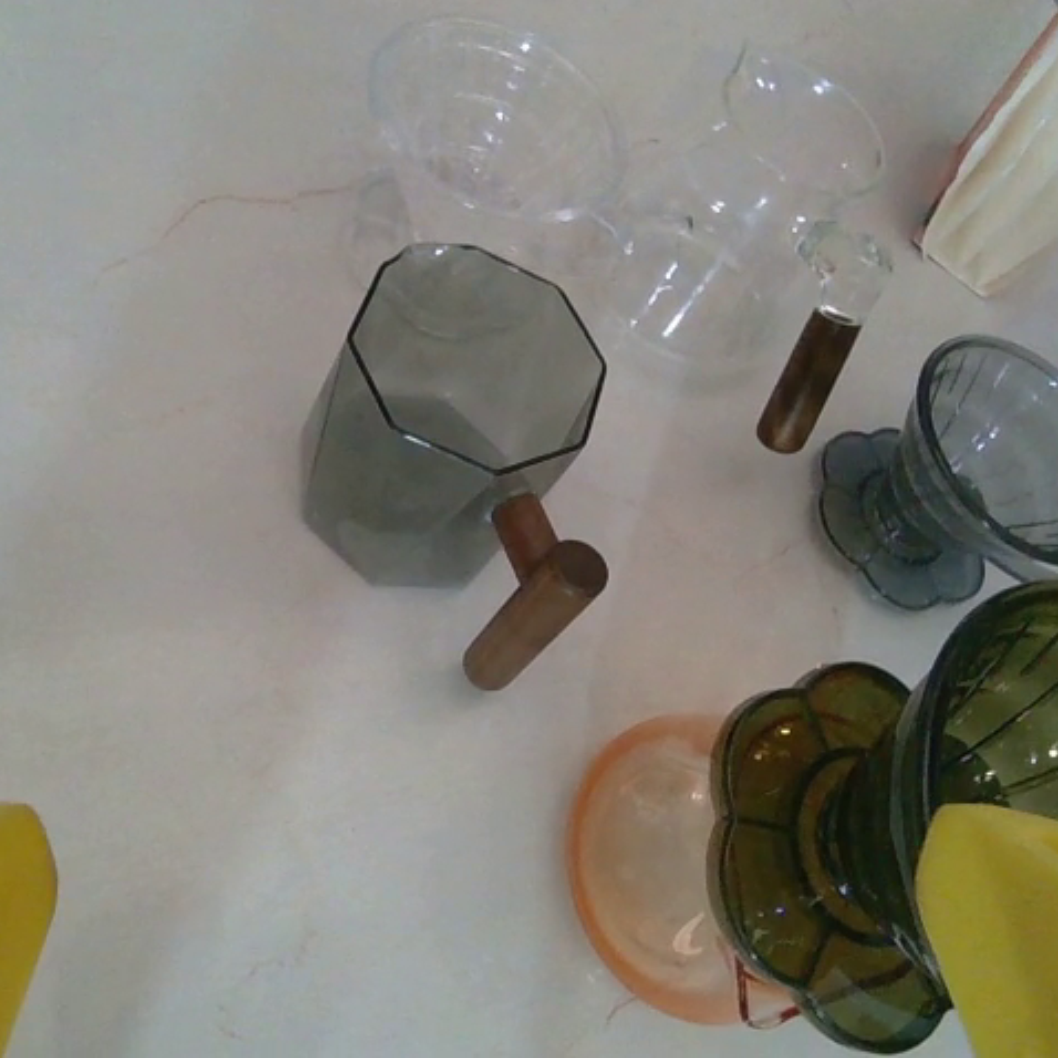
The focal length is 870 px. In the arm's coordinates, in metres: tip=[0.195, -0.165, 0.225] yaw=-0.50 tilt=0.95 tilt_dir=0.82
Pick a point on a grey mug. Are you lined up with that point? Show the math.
Grey mug: pixel (452, 419)
Where the gripper would land if lowered vertically: (269, 921)
Offset right in the picture ≈ 0.031 m
Offset up in the picture ≈ 0.134 m
Picture right, in the arm's axes = (cos(yaw), sin(yaw)) = (cos(-0.50), sin(-0.50)) = (0.878, -0.479)
Picture up, in the arm's axes = (-sin(yaw), cos(yaw)) = (0.479, 0.878)
Move = offset right × picture right + offset up × picture up = 0.031 × (0.878, -0.479) + 0.134 × (0.479, 0.878) = (0.091, 0.103) m
Target = tip + move = (0.195, -0.165) + (0.091, 0.103) = (0.286, -0.062) m
Length of the move = √(0.091² + 0.103²) = 0.137 m
Lined up (within 0.02 m)? 0.137 ≥ 0.02, so no
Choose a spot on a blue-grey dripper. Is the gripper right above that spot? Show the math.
Blue-grey dripper: pixel (992, 470)
Where the gripper would land if lowered vertically: (269, 921)
Offset right in the picture ≈ 0.302 m
Offset up in the picture ≈ 0.186 m
Picture right, in the arm's axes = (cos(yaw), sin(yaw)) = (cos(-0.50), sin(-0.50)) = (0.878, -0.479)
Picture up, in the arm's axes = (-sin(yaw), cos(yaw)) = (0.479, 0.878)
Move = offset right × picture right + offset up × picture up = 0.302 × (0.878, -0.479) + 0.186 × (0.479, 0.878) = (0.354, 0.019) m
Target = tip + move = (0.195, -0.165) + (0.354, 0.019) = (0.549, -0.146) m
Length of the move = √(0.354² + 0.019²) = 0.355 m
Lined up (within 0.02 m)? 0.355 ≥ 0.02, so no
